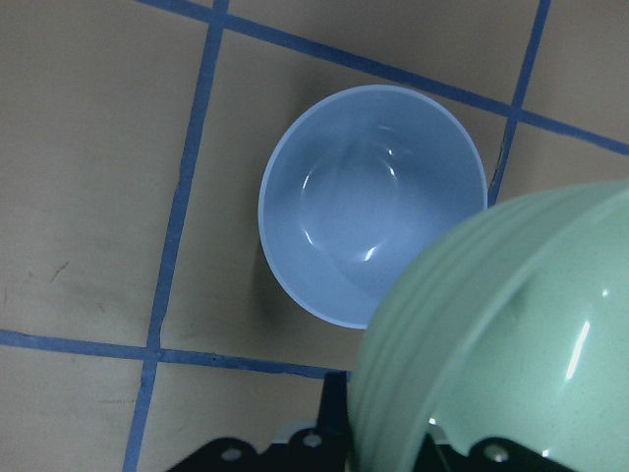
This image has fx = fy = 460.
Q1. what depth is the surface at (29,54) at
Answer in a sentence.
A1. Relative to the camera, the surface at (29,54) sits at a depth of 0.29 metres.

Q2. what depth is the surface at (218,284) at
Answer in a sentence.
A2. Relative to the camera, the surface at (218,284) sits at a depth of 0.34 metres.

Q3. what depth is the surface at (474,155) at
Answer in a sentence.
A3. Relative to the camera, the surface at (474,155) sits at a depth of 0.29 metres.

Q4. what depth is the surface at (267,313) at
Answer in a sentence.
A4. Relative to the camera, the surface at (267,313) sits at a depth of 0.35 metres.

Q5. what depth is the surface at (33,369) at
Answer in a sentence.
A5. Relative to the camera, the surface at (33,369) sits at a depth of 0.32 metres.

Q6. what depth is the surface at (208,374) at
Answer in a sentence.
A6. Relative to the camera, the surface at (208,374) sits at a depth of 0.35 metres.

